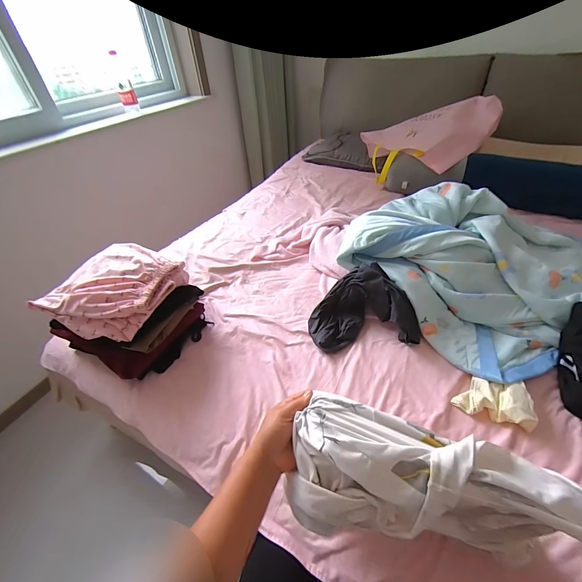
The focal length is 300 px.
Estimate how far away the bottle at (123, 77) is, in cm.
125.8
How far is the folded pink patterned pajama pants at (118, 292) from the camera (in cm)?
71.0
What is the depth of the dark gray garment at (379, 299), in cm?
74.3
